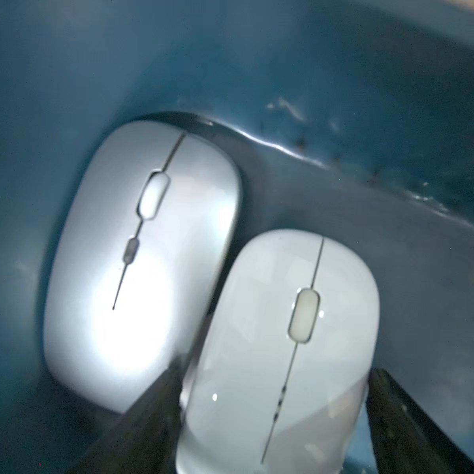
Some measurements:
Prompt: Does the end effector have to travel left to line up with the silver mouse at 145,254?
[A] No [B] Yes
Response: [B] Yes

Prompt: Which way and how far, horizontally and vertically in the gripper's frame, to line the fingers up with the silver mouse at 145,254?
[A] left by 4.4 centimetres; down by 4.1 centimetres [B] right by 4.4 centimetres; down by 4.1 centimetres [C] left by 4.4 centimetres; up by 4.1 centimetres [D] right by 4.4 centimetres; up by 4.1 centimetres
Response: [C] left by 4.4 centimetres; up by 4.1 centimetres

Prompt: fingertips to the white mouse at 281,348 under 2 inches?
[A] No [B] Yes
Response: [B] Yes

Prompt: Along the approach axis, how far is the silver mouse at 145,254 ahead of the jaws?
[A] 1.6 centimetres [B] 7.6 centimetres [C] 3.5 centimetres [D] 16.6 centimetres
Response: [A] 1.6 centimetres

